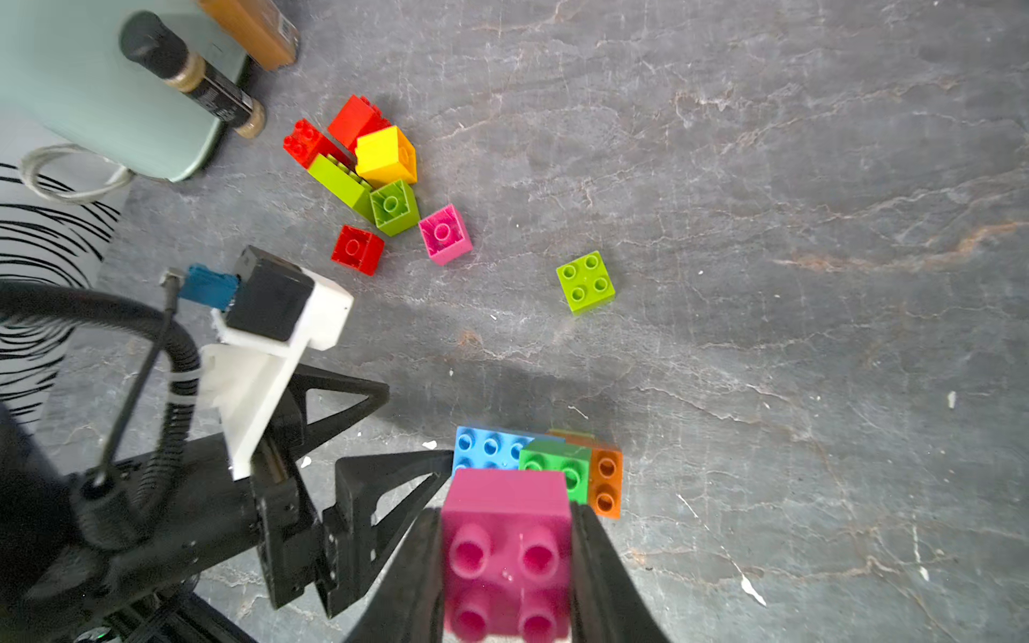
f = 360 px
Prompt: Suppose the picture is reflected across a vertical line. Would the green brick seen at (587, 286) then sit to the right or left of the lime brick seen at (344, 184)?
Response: Left.

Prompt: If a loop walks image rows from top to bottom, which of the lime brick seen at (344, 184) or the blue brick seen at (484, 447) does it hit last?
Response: The blue brick.

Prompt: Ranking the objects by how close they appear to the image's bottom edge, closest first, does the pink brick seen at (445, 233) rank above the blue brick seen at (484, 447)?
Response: No.

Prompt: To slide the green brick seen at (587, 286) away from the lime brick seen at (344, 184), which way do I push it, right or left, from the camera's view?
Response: Right.

